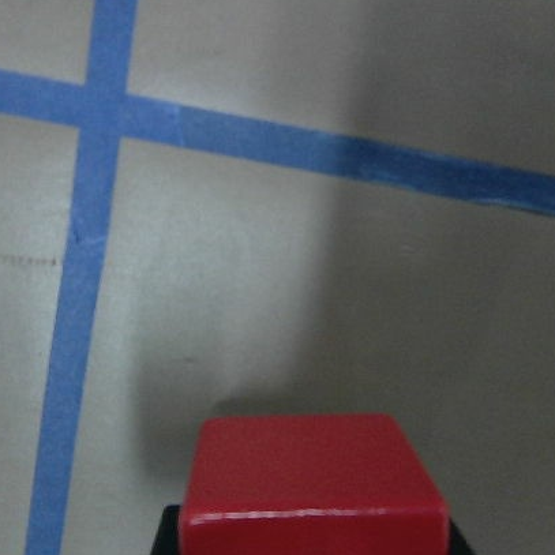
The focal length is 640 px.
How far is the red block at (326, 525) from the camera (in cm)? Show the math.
Actual size: about 5.1 cm
Opposite edges: (180, 525), (447, 525)
Apparent size = 447 - 180 = 267 px
Depth = focal length * actual size / apparent size = 640 * 5.1 / 267 = 12.2 cm
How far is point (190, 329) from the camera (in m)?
0.168
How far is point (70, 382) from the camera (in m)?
0.171
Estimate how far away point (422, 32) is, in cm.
15.1
